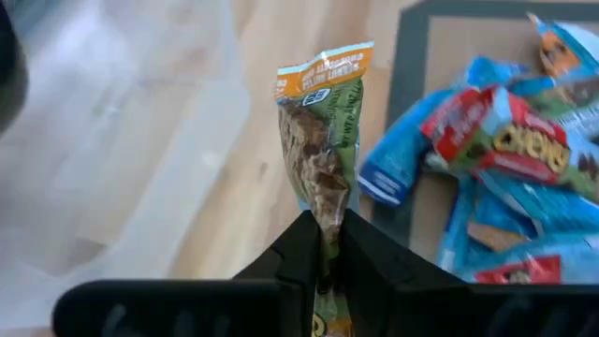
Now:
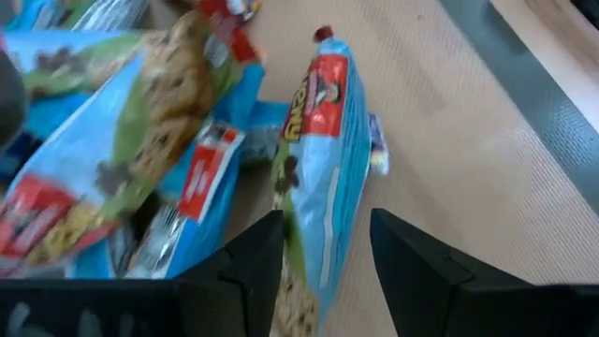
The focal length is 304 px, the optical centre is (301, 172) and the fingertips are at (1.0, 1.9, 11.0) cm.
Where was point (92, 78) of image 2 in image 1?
[595, 188]
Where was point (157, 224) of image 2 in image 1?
out of view
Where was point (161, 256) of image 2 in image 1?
out of view
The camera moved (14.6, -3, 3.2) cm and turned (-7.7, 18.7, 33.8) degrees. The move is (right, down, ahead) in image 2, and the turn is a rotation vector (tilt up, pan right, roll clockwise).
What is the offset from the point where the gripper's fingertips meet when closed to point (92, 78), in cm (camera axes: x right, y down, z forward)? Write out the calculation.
Same point in image 1: (595, 188)
Lens distortion: small
With the camera's turn undone = (595, 188) rotated by (7.7, -18.7, -33.8) degrees = (413, 37)
Shift in x = 413 − 92 = 321 px
Pixels from centre = 413 − 301 = 112 px
Depth = (focal length × move right − pixels from centre × move ahead) ÷ shift = (304 × 14.6 − 112 × 3.2) ÷ 321 = (4438.4 − 358.4) ÷ 321 = 4080 ÷ 321 = 12.7 cm
Right of the camera ≈ -8.9 cm
Down from the camera ≈ -4.0 cm
Offset = (right, down, depth) − fingertips = (-8.9, -4.0, 12.7) − (1.0, 1.9, 11.0) = (-9.9, -5.9, 1.7) cm
Between the fingers? no
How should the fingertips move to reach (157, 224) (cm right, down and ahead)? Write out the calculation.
Same point in image 1: out of view, so can't triangulate
Depth by eye ≈ 12.3 cm
Right of the camera = (x − centre x) × depth ÷ focal length = (157 − 301) × 12.3 ÷ 304 = -5.8 cm
Down from the camera = (y − centre y) × depth ÷ focal length = (224 − 172) × 12.3 ÷ 304 = 2.1 cm
Offset = (right, down, depth) − fingertips = (-5.8, 2.1, 12.3) − (1.0, 1.9, 11.0) = (-6.8, 0.2, 1.3) cm
Between the fingers? no
